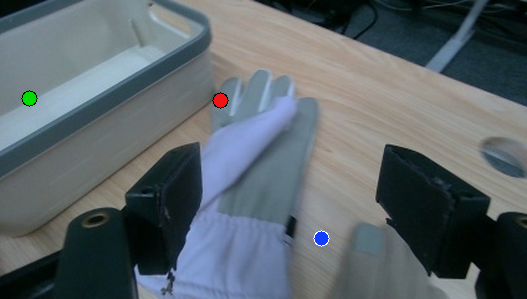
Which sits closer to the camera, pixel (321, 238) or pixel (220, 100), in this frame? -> pixel (321, 238)
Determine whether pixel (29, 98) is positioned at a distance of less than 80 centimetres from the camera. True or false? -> true
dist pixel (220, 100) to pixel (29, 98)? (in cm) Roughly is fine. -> 24 centimetres
